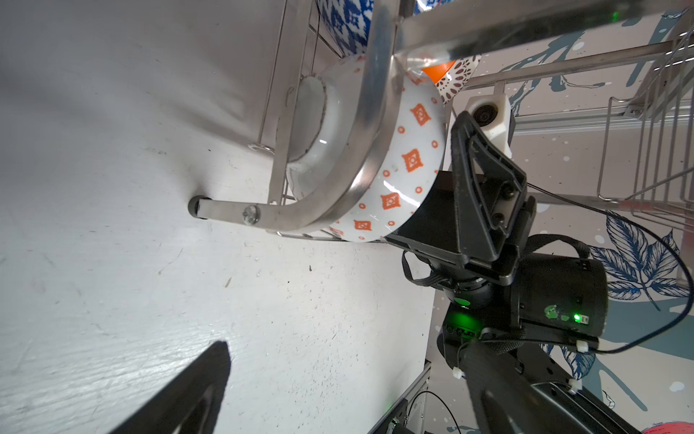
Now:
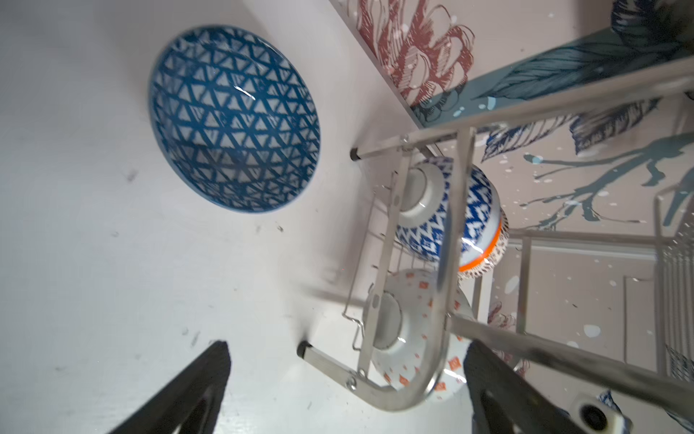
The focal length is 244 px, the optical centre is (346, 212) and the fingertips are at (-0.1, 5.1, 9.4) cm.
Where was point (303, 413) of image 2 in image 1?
[219, 292]
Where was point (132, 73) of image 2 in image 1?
out of view
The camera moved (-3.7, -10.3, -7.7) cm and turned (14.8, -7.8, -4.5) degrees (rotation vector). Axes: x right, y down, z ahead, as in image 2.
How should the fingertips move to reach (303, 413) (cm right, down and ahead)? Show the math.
In image 1: (219, 292)
Lens distortion: small
Corrected for the turn = (219, 292) rotated by (-14.8, 7.8, 4.5) degrees = (238, 352)
Parallax in x = 238 - 303 = -65 px
Pixels from centre = 238 - 346 = -108 px
Depth = (focal length · move right - pixels from centre · move ahead) / parallax = (244 · (-3.7) - (-108) · (-7.7)) / (-65) = (-902.8 - 831.6) / (-65) = -1734.4 / (-65) = 26.7 cm
Right of the camera ≈ -4.7 cm
Down from the camera ≈ 20.6 cm
From the fingertips = (right, down, depth) - fingertips = (-4.7, 20.6, 26.7) - (-0.1, 5.1, 9.4) = (-4.6, 15.5, 17.3) cm
Between the fingers? no
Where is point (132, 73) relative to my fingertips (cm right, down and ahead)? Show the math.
In image 1: out of view, so can't triangulate
Estimated depth ≈ 16.8 cm
Right of the camera ≈ -14.8 cm
Down from the camera ≈ -8.9 cm
From the fingertips = (right, down, depth) - fingertips = (-14.8, -8.9, 16.8) - (-0.1, 5.1, 9.4) = (-14.7, -14.0, 7.4) cm
Between the fingers? no
